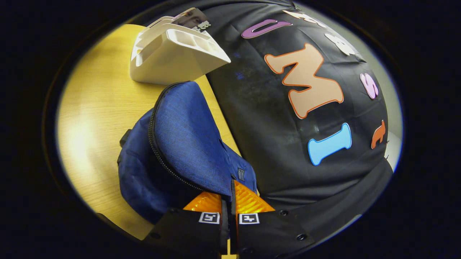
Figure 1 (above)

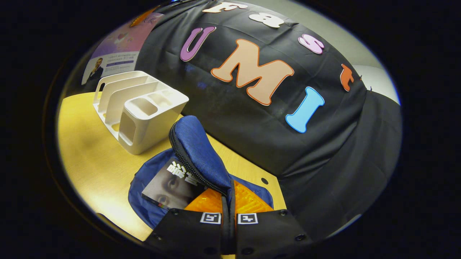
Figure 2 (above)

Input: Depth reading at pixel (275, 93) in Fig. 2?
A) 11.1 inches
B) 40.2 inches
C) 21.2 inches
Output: C) 21.2 inches
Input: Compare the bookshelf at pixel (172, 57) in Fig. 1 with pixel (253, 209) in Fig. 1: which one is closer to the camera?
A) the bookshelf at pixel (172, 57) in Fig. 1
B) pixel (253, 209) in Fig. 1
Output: B) pixel (253, 209) in Fig. 1
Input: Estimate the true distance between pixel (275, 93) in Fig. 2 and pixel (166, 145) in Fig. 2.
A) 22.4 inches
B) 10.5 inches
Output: A) 22.4 inches
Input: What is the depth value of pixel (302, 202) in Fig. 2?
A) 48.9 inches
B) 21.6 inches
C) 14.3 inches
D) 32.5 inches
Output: B) 21.6 inches
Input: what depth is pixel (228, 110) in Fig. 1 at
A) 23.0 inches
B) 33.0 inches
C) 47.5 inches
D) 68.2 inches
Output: A) 23.0 inches
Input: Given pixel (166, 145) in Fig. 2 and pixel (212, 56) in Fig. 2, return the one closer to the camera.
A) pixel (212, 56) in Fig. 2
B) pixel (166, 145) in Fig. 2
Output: B) pixel (166, 145) in Fig. 2
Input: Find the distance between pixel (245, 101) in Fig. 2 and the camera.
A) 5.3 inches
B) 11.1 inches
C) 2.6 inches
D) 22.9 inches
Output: D) 22.9 inches
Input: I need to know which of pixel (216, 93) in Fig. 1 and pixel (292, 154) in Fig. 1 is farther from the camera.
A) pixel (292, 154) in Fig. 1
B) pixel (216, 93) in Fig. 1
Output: B) pixel (216, 93) in Fig. 1
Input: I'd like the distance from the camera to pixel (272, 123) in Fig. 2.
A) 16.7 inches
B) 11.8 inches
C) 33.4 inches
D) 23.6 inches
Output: D) 23.6 inches
